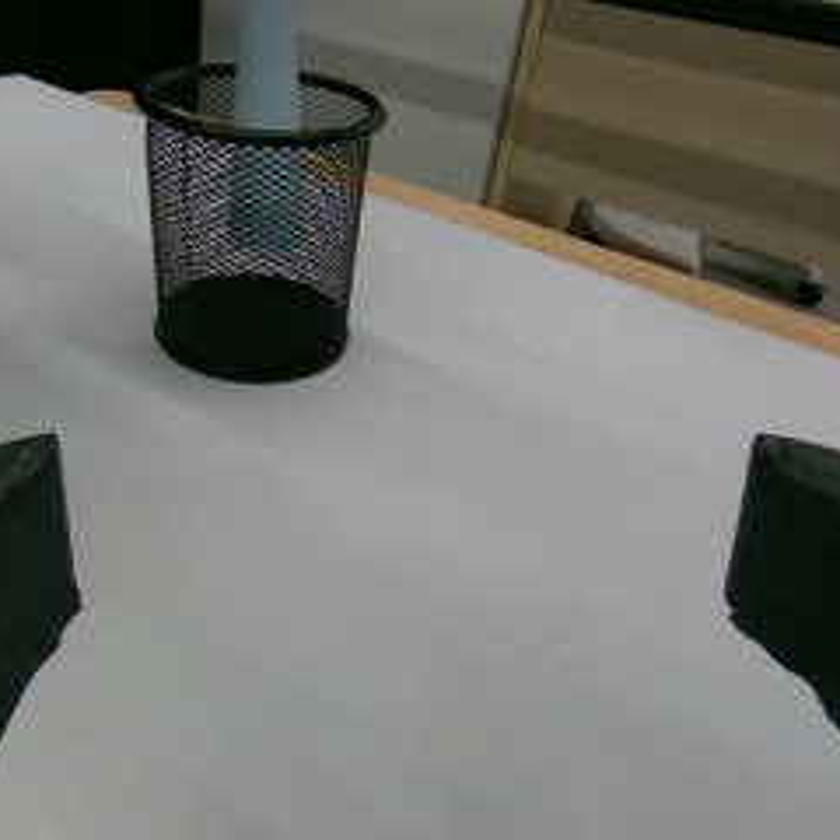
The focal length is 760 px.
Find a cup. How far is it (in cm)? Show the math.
Location: (257, 225)
Edges: (152, 222), (358, 222)
Size in the image = 358 - 152 = 206 px
True size ~ 7.6 cm
Distance = focal length * true size / size in the image = 760 * 7.6 / 206 = 28.0 cm
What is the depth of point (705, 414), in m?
0.31
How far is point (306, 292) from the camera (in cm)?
28.7
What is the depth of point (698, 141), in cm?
128.9
